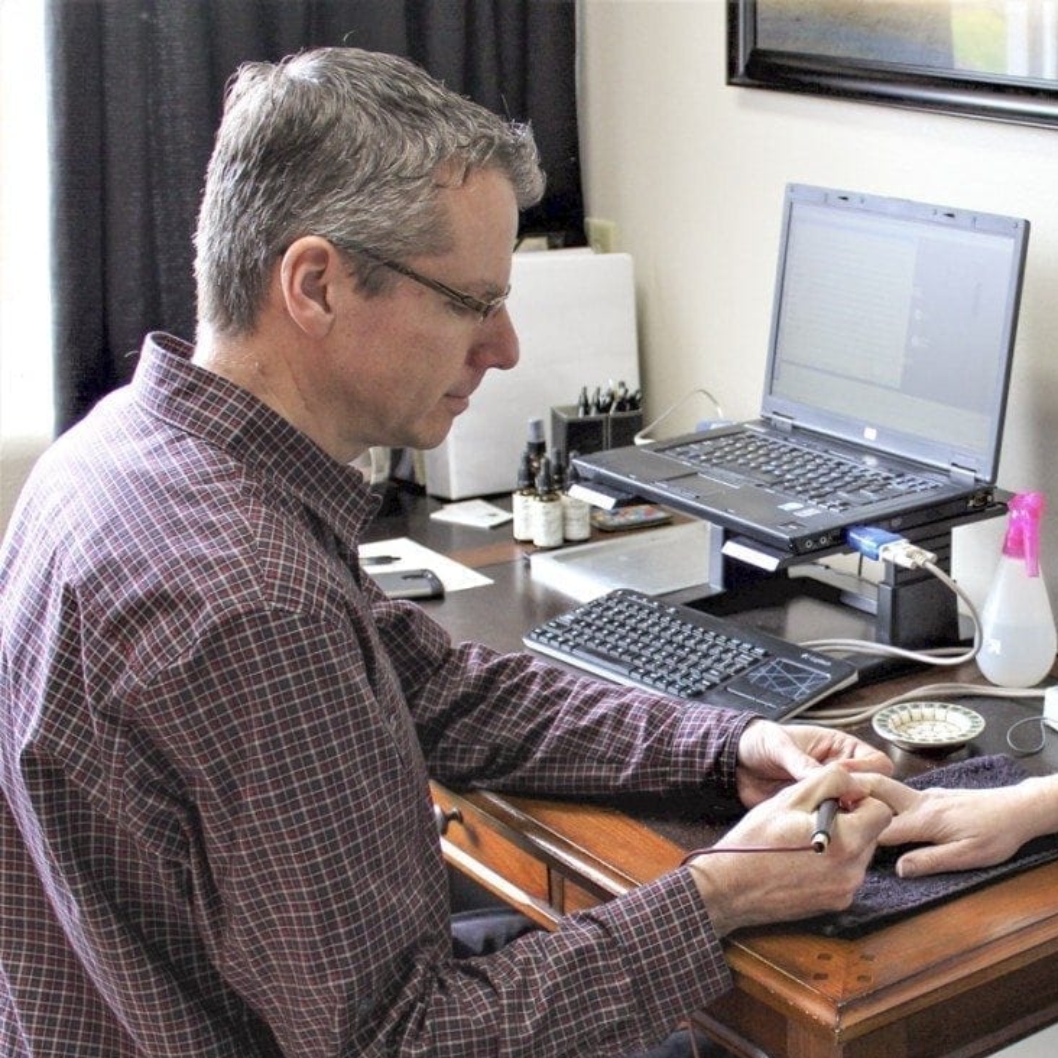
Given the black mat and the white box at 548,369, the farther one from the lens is the white box.
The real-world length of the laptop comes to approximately 0.40 m.
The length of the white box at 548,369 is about 0.33 m.
